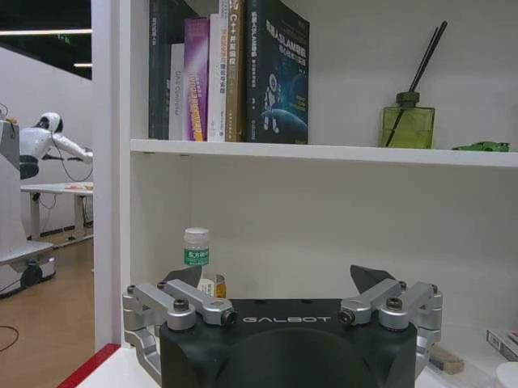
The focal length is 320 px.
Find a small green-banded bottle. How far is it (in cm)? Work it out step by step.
Location: (414, 128)
Edges: (382, 118), (433, 122)
Size in pixels = sqrt((433 - 382)^2 + (122 - 118)^2) = 51 px
Real size ≈ 9.0 cm
Distance = focal length * real size / size in pixels = 320 * 9.0 / 51 = 56.5 cm
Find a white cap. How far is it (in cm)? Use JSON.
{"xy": [197, 234], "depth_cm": 50.1}
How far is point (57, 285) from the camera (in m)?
2.588
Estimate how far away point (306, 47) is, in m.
0.627
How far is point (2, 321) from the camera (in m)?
2.015
